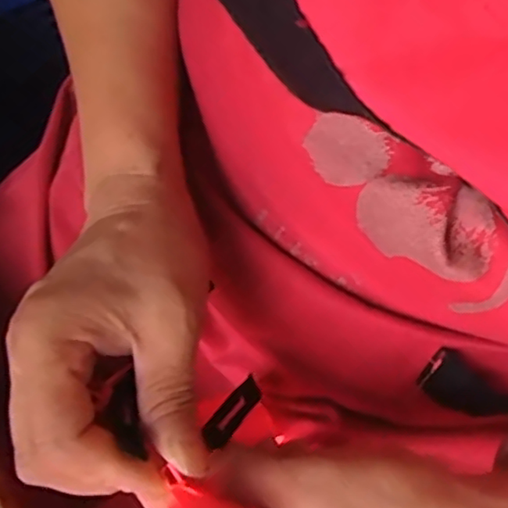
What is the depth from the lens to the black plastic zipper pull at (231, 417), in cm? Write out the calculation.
Edges: (256, 383), (206, 446)
True size parallel to the image plane ≈ 3.4 cm
Apparent size = √((256 - 206)² + (446 - 383)²) = 80 px
Focal length ≈ 610 px
Depth = focal length × true size / apparent size = 610 × 3.4 / 80 = 25.9 cm
